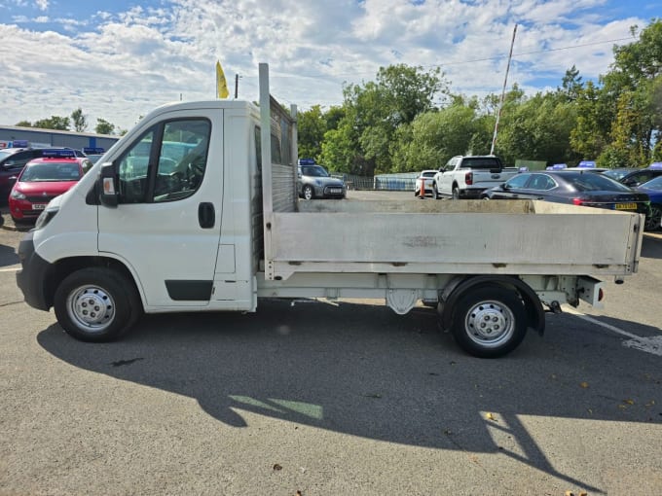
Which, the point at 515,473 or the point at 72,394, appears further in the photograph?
the point at 72,394

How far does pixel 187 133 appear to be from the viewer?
439cm

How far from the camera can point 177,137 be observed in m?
4.39

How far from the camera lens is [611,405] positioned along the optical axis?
372 centimetres

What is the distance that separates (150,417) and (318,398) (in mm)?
1307

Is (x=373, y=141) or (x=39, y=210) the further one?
(x=373, y=141)

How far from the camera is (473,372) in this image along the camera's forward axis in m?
4.23

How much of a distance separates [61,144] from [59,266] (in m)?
67.1

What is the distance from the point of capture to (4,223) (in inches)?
502

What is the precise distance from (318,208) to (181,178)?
233 cm

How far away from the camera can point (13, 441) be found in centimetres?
309

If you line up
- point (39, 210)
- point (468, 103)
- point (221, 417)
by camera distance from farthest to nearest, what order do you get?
point (468, 103) > point (39, 210) > point (221, 417)

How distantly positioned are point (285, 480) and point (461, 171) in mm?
16777

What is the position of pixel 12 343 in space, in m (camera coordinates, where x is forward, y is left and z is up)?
(4.70, 3.33, -1.00)

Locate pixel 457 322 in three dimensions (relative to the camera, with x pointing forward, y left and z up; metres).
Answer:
(4.45, -1.25, -0.74)

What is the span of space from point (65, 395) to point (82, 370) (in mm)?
471

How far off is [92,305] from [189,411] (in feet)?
6.21

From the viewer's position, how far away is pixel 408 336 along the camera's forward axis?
16.8ft

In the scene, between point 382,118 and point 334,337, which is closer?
point 334,337

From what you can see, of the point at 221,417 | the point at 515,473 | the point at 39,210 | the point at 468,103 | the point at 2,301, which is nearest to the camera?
the point at 515,473

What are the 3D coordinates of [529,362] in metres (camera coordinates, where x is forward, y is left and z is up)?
(4.50, -1.98, -1.14)

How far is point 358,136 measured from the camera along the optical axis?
6222 cm

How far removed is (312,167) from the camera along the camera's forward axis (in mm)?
23125
